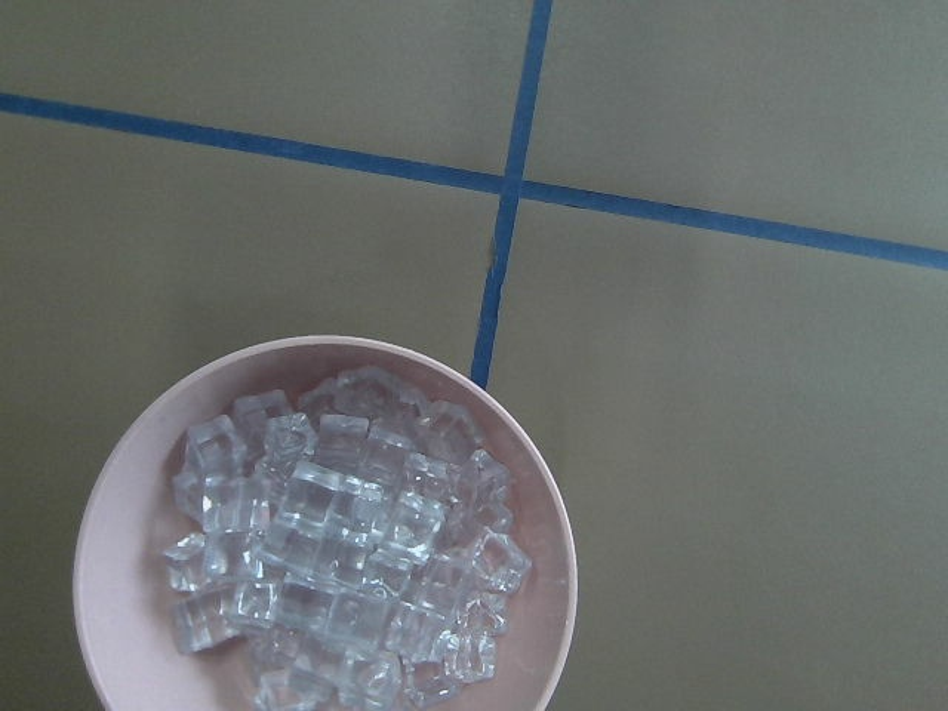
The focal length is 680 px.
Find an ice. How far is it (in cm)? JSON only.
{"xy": [185, 556], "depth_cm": 31.8}
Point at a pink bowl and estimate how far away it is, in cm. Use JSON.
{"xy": [123, 599], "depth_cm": 29.6}
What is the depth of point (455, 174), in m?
0.37
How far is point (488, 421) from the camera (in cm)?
30.3
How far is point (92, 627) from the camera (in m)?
0.28
